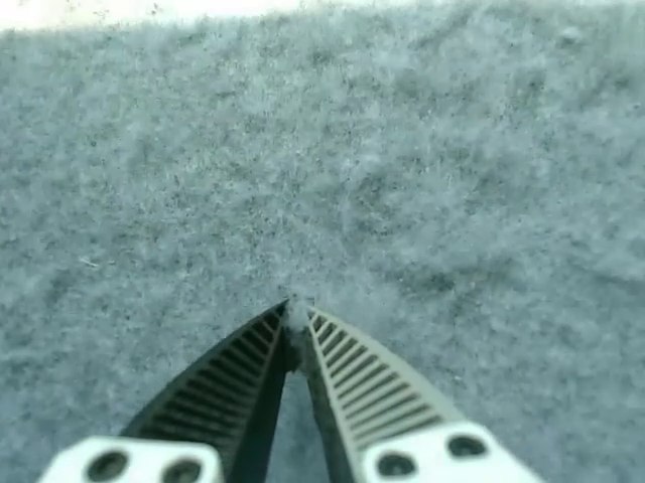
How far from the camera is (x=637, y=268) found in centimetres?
12.9

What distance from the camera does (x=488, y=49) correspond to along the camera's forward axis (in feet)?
0.46

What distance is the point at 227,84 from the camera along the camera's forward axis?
144 mm

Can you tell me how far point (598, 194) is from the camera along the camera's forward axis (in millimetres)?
133

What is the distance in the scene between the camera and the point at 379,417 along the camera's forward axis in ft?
0.28

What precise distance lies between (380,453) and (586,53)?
13.4cm

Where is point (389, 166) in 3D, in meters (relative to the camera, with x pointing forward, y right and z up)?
(0.137, 0.020, 0.022)

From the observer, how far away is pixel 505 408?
126 mm

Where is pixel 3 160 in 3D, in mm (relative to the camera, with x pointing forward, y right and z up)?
(144, -101, 25)

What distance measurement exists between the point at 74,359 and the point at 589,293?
0.15 meters

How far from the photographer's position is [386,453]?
0.07m

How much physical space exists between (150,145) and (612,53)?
5.71 inches

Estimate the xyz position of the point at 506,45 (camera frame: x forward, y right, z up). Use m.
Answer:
(0.141, 0.057, 0.060)

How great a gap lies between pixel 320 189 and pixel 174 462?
0.09 m

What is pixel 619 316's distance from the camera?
12.8 centimetres

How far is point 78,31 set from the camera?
15.0 centimetres

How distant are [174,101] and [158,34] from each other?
0.02 metres

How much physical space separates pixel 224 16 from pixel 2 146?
82 mm
